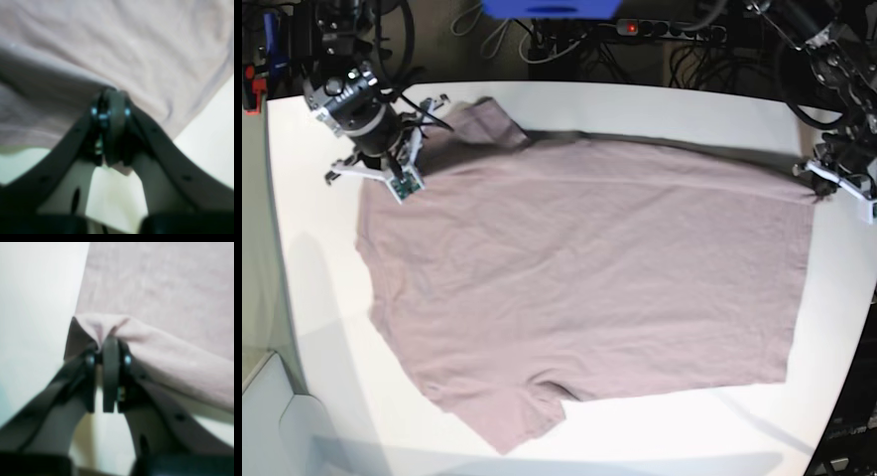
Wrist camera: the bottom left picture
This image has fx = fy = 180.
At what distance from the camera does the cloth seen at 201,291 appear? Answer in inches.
Roughly 7.4 inches.
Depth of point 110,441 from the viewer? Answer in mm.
Approximately 172 millimeters.
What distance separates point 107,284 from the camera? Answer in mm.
Roughly 173 millimeters.
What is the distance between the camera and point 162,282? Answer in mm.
Somewhere near 180 millimeters.
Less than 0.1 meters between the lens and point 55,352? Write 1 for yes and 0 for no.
0
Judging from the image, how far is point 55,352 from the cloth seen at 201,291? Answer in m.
Straight line: 0.159 meters.
